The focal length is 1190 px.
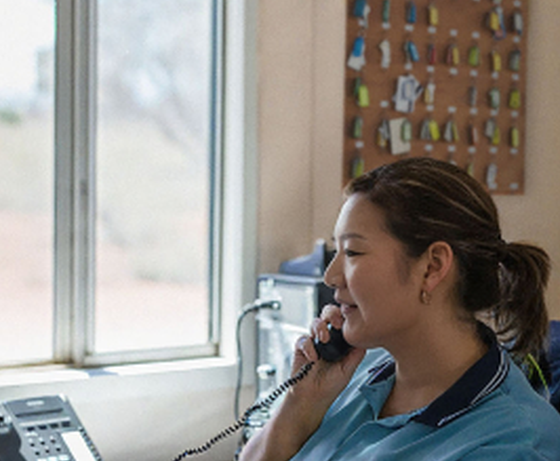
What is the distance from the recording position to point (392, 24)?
3115 mm

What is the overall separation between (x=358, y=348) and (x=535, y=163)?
1.58 meters

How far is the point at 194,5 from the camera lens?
9.32ft

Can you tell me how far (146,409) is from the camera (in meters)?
2.66

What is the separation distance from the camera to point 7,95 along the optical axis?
254cm

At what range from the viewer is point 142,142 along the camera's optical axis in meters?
2.75

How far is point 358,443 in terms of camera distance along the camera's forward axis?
1860 millimetres

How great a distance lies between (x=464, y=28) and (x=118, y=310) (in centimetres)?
125

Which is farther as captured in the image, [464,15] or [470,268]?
[464,15]

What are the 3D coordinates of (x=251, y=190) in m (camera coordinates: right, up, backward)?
(-0.07, 0.09, -2.82)

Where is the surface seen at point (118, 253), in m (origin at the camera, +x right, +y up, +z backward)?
(-0.37, -0.05, -2.73)

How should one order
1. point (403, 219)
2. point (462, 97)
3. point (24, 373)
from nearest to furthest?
1. point (403, 219)
2. point (24, 373)
3. point (462, 97)

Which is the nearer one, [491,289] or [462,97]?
[491,289]

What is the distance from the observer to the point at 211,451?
278 cm

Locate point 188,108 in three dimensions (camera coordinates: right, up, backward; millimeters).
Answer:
(-219, 290, -2838)

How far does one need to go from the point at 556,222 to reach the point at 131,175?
1.36 m

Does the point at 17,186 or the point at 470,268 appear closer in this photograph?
the point at 470,268

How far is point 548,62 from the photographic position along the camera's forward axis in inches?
136

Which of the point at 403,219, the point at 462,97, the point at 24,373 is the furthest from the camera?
the point at 462,97

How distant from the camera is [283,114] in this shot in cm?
289

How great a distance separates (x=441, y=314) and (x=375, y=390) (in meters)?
0.19

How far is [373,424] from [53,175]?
1.10 meters

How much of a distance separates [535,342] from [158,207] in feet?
3.81
